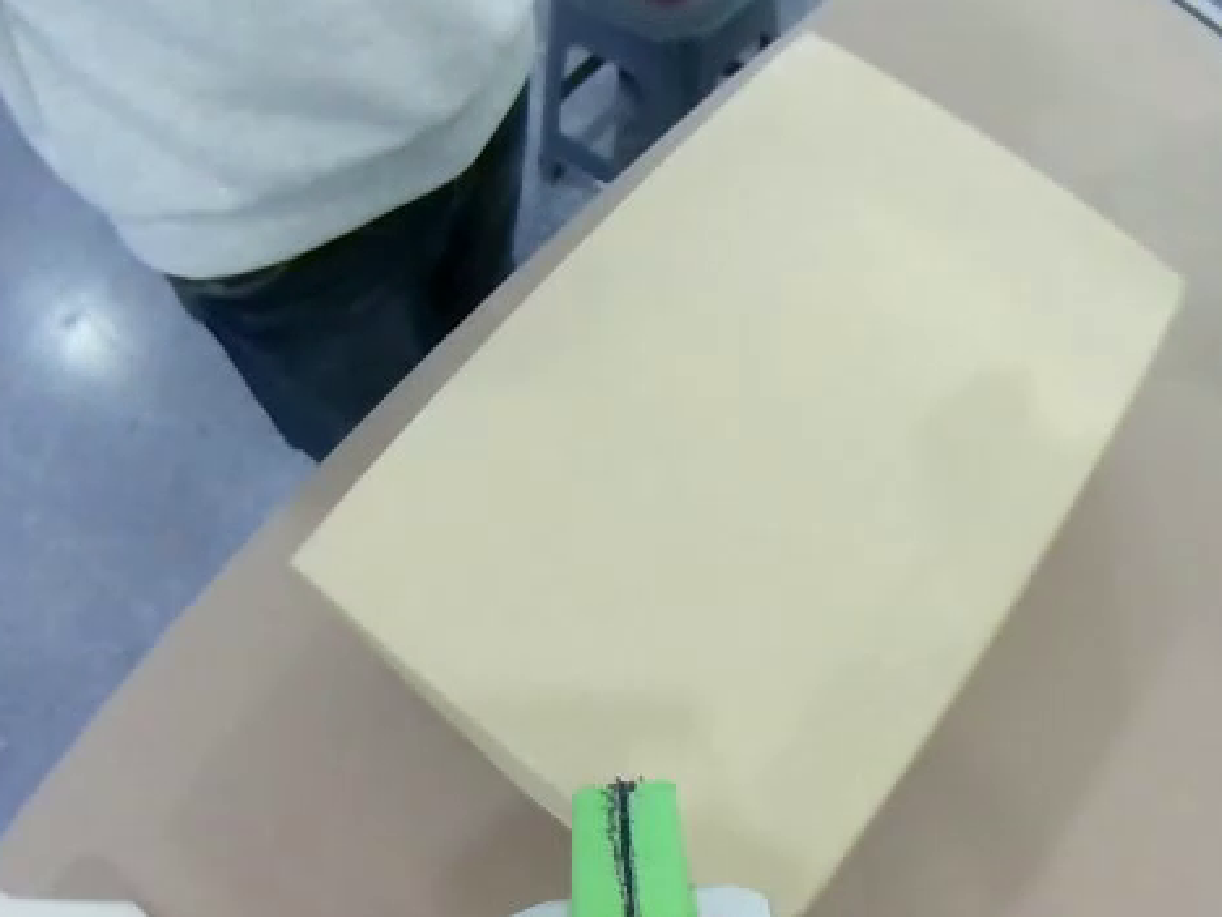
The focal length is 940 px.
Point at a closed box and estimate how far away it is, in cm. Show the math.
Pixel: (771, 471)
Edge pixels: (525, 298), (994, 634)
Apparent size = √((994 − 525)² + (634 − 298)²) = 577 px
Real size ≈ 21.4 cm
Distance from the camera = focal length × real size ÷ apparent size = 940 × 21.4 ÷ 577 = 34.9 cm
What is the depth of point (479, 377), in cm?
34.2
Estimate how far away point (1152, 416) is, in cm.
47.1
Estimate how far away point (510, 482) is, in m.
0.334
